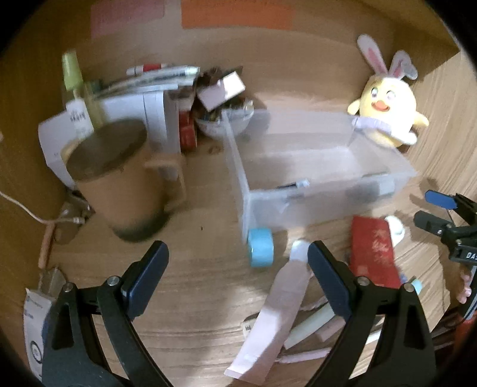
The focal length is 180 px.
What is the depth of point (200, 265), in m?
0.177
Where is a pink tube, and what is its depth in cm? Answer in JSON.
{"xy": [277, 315], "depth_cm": 12.8}
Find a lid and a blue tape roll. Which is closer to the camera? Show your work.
Lid: at (108, 148), depth ≈ 12.2 cm
Blue tape roll: at (261, 247), depth ≈ 15.3 cm
Compare the depths: 12.2 < 15.3
Answer: lid
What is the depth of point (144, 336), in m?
0.120
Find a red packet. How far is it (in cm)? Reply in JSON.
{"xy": [372, 252], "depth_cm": 15.0}
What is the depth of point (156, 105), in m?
0.170
